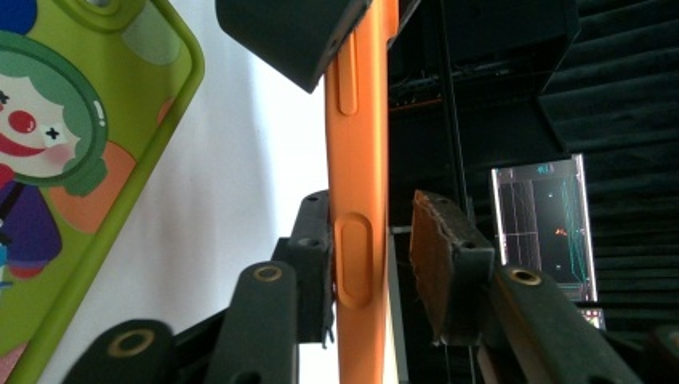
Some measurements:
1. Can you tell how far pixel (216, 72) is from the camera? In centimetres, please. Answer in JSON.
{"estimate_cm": 18.5}
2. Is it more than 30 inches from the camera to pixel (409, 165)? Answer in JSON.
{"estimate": true}
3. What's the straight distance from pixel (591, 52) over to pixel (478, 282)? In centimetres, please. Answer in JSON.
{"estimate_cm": 195.1}
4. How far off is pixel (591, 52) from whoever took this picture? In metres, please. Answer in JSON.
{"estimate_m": 1.546}
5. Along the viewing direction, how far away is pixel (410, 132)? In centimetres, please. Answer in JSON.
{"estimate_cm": 163.1}
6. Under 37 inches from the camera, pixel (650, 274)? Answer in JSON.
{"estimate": false}
